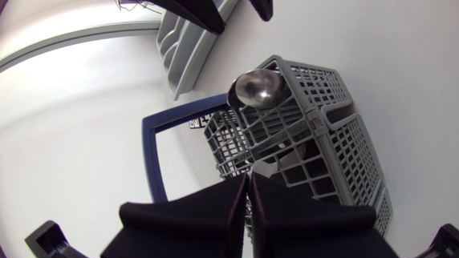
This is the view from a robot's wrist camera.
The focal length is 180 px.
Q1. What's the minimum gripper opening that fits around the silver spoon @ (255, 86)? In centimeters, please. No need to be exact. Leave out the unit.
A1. 4

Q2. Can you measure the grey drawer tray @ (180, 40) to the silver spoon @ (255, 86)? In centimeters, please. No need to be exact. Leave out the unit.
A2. 38

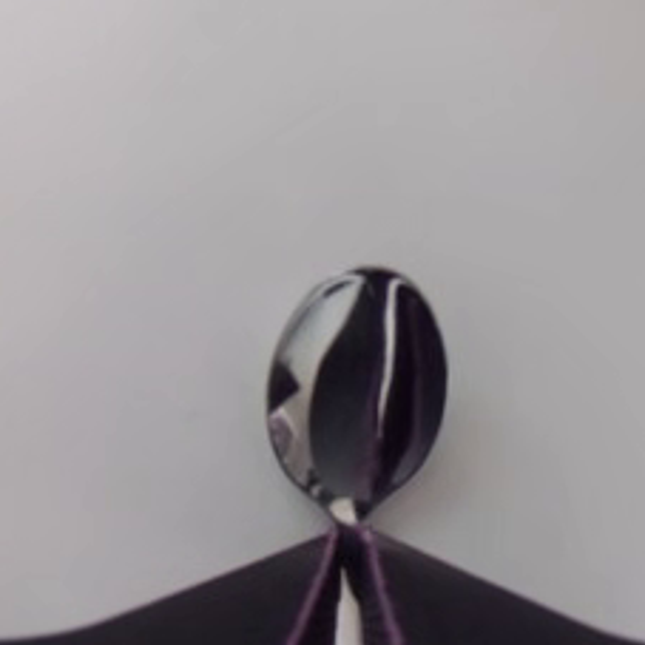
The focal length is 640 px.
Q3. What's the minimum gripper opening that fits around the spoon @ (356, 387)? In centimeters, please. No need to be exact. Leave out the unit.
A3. 3

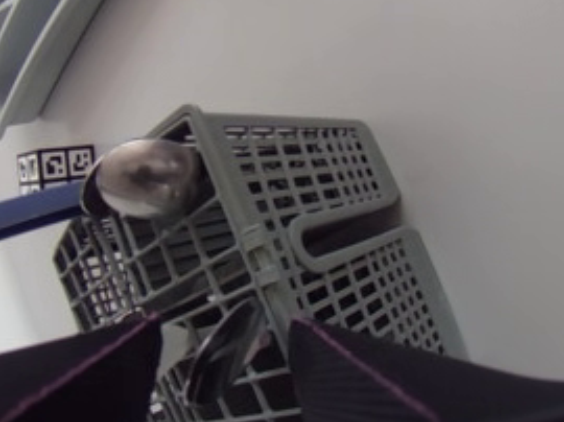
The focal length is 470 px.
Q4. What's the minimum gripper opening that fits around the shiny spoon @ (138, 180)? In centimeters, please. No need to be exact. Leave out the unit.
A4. 4

